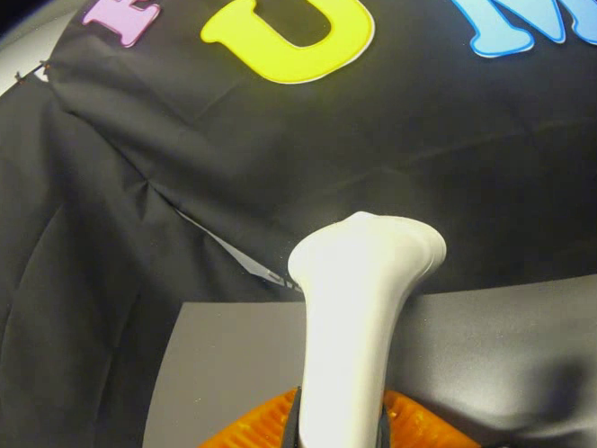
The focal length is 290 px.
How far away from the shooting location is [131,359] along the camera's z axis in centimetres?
70.3

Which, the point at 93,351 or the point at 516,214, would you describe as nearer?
the point at 516,214

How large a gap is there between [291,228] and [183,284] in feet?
1.281

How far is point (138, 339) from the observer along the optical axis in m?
0.735

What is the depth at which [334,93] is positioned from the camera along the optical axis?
50.8cm

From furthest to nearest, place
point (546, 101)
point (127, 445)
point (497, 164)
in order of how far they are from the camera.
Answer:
point (127, 445), point (497, 164), point (546, 101)

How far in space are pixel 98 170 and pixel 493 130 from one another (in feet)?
3.145

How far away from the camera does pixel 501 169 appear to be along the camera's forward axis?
47.0 centimetres

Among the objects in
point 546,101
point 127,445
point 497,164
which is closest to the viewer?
point 546,101

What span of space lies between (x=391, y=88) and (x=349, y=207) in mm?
337

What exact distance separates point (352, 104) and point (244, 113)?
0.759 feet

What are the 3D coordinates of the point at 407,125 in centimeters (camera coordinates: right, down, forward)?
(20.0, -22.3, 51.0)

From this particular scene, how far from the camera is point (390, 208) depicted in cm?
63.9

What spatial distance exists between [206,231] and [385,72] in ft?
2.298

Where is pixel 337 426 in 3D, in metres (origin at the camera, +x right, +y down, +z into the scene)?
(0.013, 0.087, 0.085)

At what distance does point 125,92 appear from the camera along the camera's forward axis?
23.18 inches

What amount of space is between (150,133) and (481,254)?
0.910 meters

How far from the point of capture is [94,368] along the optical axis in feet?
1.988

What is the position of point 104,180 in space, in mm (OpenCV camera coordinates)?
(-560, -166, 712)

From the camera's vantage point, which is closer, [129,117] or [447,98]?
[447,98]

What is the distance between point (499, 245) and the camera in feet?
1.947

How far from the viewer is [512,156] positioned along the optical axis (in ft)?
1.439

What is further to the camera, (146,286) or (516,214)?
(146,286)
